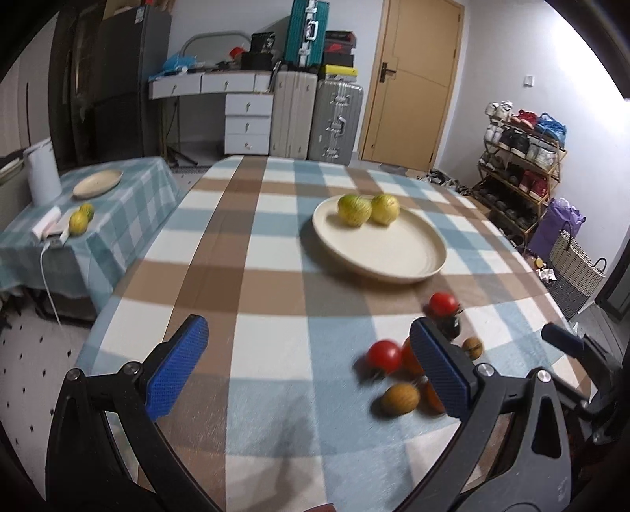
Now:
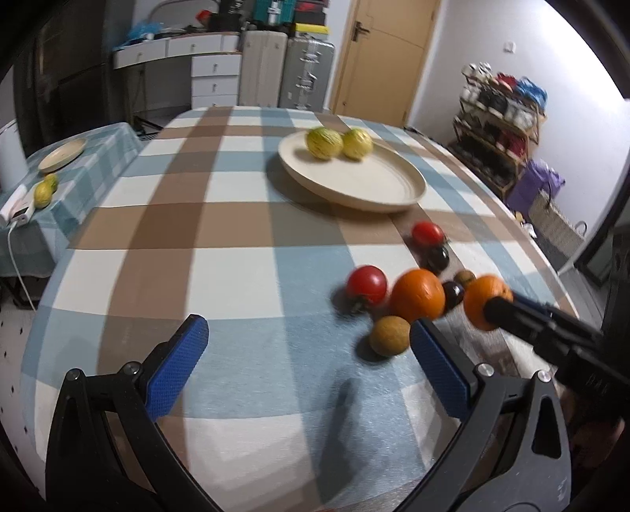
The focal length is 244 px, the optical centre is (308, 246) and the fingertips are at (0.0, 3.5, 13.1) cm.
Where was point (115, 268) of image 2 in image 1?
[163, 324]
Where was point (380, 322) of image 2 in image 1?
[393, 388]
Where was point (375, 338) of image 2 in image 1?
[387, 400]
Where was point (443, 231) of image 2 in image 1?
[459, 299]
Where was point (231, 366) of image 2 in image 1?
[265, 417]
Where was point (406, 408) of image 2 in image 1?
[408, 455]
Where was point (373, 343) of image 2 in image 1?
[385, 405]
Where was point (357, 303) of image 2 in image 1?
[375, 371]
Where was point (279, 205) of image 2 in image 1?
[312, 275]
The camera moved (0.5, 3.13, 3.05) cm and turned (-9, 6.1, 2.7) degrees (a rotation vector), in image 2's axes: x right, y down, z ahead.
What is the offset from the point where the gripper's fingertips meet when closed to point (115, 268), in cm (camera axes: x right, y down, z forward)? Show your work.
In image 1: (163, 324)
Lens distortion: too large to triangulate
Estimated depth: about 15.3 cm
Right of the camera: about -15.9 cm
Down from the camera: about 1.8 cm
Offset = (right, down, depth) - fingertips = (-15.9, 1.8, 15.3) - (0.0, 3.5, 13.1) = (-15.9, -1.7, 2.2) cm
Is that point where the fingertips would close? no
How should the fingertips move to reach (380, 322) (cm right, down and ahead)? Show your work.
In image 1: (393, 388)
Lens distortion: too large to triangulate
Estimated depth: about 14.2 cm
Right of the camera: about 4.5 cm
Down from the camera: about 4.7 cm
Offset = (right, down, depth) - fingertips = (4.5, 4.7, 14.2) - (0.0, 3.5, 13.1) = (4.5, 1.2, 1.1) cm
Is that point where the fingertips would close? maybe
